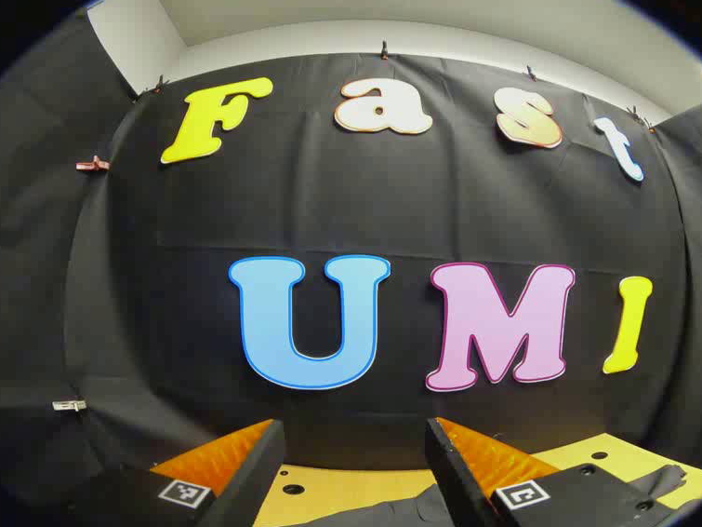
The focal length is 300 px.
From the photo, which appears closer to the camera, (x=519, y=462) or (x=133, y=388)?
(x=519, y=462)

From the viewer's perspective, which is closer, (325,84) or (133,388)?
(133,388)

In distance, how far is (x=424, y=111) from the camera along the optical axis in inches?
25.54

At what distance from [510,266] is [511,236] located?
7.6 cm

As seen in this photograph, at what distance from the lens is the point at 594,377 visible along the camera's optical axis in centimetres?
53.0

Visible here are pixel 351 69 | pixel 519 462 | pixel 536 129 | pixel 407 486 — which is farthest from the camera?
pixel 351 69

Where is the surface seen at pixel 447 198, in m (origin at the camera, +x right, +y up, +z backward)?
(0.207, 0.162, -0.608)

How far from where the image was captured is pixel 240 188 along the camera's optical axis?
612mm

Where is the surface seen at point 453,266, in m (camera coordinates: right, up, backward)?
(0.207, -0.005, -0.577)

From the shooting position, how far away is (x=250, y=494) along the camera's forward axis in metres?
0.070

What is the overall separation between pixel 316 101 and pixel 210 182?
345 mm

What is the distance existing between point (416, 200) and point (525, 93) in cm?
58.1

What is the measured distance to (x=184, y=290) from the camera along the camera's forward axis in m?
0.590

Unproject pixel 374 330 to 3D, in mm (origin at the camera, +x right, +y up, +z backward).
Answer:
(46, -150, -575)

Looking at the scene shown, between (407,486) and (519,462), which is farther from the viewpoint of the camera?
(407,486)

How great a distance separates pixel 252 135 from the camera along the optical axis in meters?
0.632

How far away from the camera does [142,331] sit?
58.5 cm

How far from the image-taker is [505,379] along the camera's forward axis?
0.551 m

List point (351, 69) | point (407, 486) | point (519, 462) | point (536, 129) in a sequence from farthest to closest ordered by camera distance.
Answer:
point (351, 69) → point (536, 129) → point (407, 486) → point (519, 462)

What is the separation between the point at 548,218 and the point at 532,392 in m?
0.470

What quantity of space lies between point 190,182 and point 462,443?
0.743 meters

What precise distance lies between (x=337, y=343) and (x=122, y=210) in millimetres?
675

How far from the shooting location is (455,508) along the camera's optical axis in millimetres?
64
